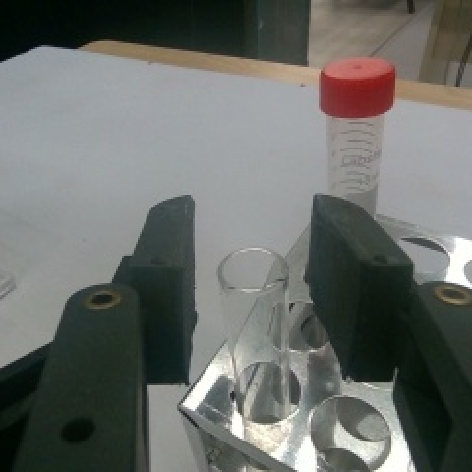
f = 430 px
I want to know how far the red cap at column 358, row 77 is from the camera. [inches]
4.5

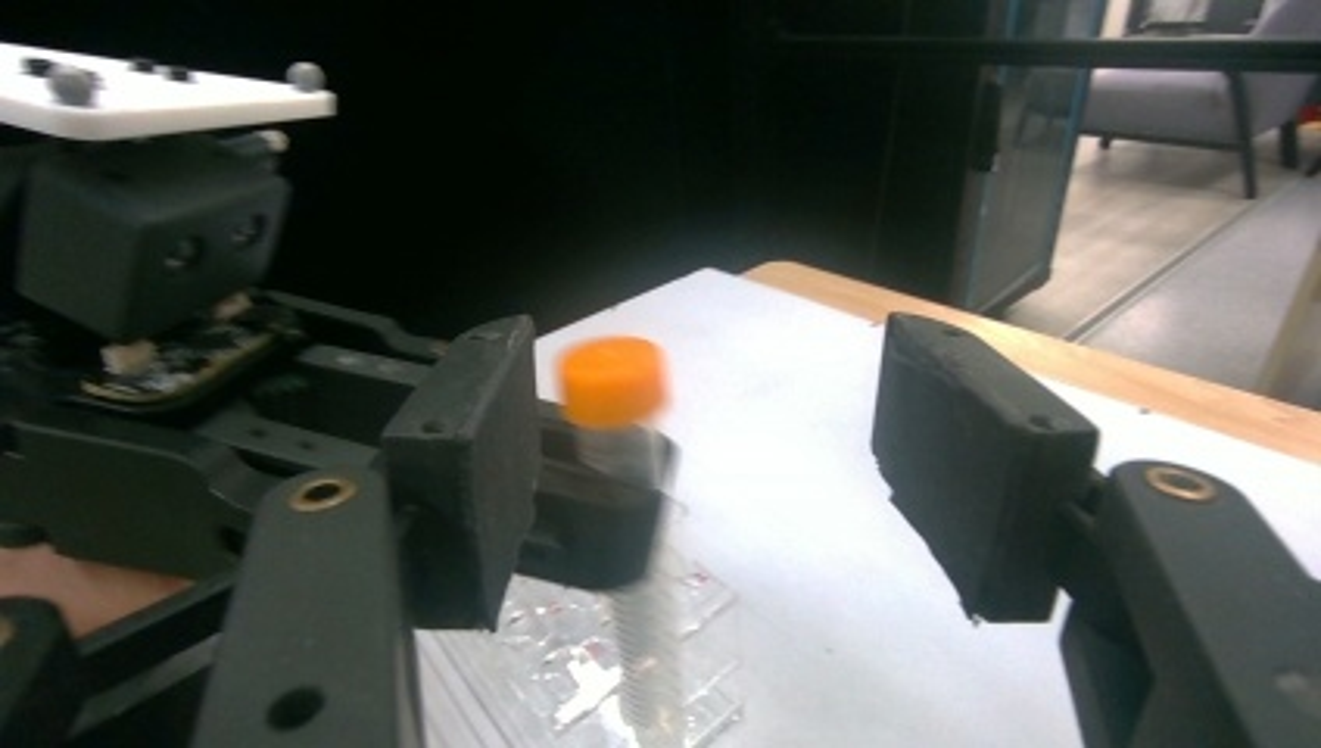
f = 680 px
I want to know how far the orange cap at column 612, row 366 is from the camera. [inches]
5.2

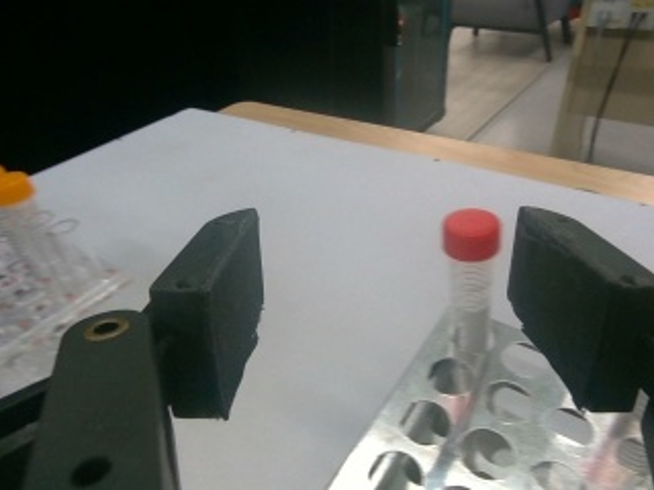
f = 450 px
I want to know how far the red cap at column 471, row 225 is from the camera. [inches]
6.3

